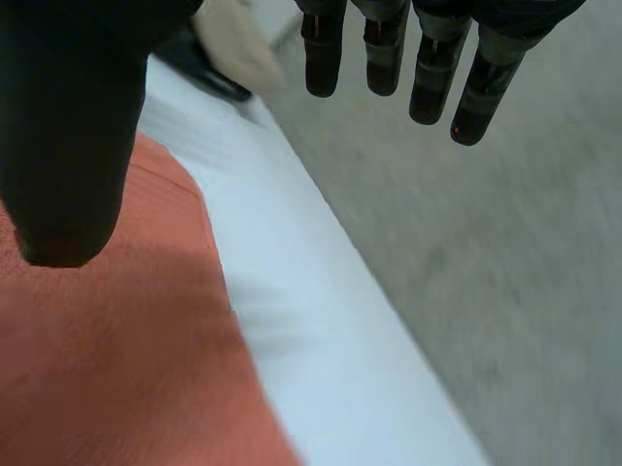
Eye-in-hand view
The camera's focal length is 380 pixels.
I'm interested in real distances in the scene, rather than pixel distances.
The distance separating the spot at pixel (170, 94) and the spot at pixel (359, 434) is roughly 17.0 in.
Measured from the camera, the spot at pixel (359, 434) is 12.7 in away.
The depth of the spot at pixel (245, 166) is 20.3 in.
